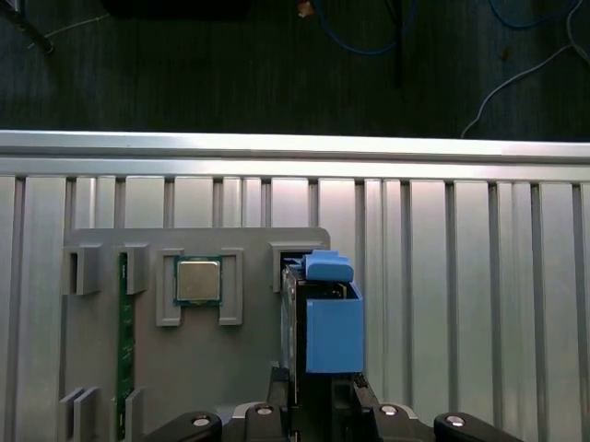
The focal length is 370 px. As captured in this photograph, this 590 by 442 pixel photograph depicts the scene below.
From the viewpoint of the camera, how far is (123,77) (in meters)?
1.095

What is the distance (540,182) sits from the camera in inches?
12.70

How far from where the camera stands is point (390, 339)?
30.3 centimetres

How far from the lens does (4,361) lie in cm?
28.0

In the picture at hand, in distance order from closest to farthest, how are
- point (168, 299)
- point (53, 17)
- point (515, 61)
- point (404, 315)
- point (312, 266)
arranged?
point (312, 266) < point (168, 299) < point (404, 315) < point (53, 17) < point (515, 61)

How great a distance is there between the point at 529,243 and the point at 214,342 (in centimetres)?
28.2

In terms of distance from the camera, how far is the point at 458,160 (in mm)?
324

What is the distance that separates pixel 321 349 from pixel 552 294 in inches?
11.45

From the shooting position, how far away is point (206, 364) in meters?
0.284

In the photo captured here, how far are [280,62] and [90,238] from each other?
0.999m

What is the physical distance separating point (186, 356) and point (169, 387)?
0.027 metres

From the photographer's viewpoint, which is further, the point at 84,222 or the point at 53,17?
the point at 53,17

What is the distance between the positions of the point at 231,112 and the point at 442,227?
92.5 cm

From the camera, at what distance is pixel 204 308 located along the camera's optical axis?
0.937 feet

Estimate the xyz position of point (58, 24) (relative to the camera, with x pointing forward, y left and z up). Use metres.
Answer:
(1.091, 0.717, 0.609)

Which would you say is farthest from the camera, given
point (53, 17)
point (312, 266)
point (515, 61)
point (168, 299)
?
point (515, 61)

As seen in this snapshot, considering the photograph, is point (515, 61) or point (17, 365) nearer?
point (17, 365)

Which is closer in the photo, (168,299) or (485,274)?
(168,299)

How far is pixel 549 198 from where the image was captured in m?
0.321

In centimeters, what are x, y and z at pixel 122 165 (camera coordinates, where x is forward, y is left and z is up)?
(29.4, 14.0, 4.9)

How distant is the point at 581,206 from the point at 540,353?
5.35 inches

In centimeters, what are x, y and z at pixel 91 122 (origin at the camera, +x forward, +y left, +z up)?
(108.4, 61.1, 31.0)

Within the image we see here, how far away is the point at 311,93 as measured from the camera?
1130mm
